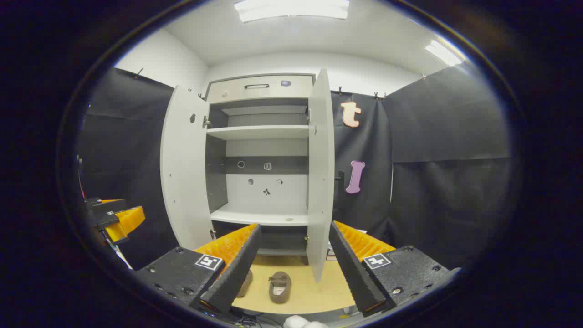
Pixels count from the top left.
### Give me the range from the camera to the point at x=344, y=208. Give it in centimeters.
110 cm

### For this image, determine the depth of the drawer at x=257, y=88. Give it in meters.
0.53 m

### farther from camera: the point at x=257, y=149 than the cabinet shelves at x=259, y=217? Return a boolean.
true

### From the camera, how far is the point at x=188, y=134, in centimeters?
41 cm

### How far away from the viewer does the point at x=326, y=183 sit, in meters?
0.34 m

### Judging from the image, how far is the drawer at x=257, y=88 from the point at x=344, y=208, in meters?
1.12 m

